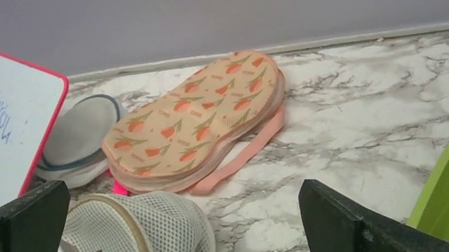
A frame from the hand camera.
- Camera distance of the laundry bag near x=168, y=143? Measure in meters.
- 0.606 meters
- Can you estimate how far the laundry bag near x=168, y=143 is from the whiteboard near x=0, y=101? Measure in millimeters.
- 304 millimeters
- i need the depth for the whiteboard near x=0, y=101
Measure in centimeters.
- 65.4 centimeters
